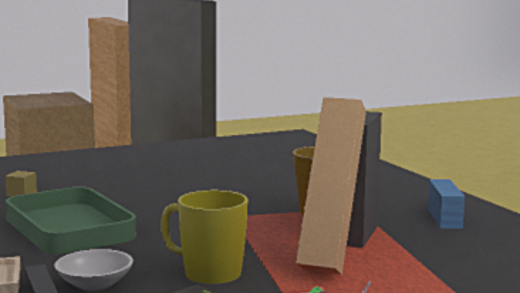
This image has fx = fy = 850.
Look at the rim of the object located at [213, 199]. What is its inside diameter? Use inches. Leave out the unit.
3.3
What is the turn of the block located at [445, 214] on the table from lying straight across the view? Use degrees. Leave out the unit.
90
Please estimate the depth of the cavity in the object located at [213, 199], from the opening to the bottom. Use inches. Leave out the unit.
3.7
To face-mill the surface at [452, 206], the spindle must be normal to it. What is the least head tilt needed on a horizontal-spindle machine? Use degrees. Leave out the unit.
0
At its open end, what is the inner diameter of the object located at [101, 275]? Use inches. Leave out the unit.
3.5
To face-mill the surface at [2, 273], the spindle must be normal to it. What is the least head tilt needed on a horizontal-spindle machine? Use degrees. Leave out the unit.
88
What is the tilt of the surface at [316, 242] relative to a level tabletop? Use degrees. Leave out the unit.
59
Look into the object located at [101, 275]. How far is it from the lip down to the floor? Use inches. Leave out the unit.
1.1
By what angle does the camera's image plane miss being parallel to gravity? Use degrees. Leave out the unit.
13
